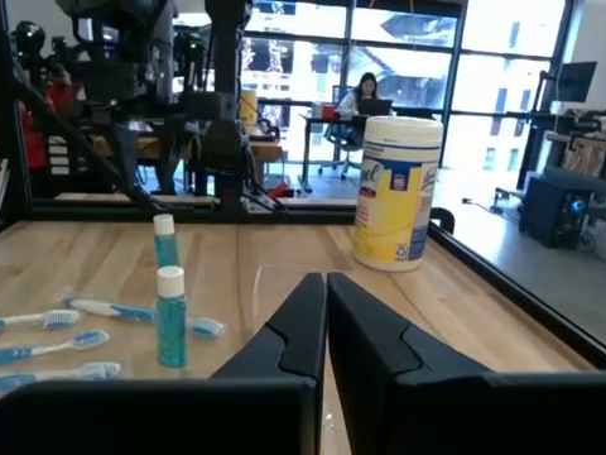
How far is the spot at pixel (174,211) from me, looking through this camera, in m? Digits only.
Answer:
0.726
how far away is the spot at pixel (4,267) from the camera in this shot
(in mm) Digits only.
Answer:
520
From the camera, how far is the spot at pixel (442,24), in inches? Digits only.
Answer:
180.1
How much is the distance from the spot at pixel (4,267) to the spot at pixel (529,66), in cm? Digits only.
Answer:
560.0
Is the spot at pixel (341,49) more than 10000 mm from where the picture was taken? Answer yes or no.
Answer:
No.
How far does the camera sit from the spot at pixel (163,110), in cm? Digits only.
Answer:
44.8
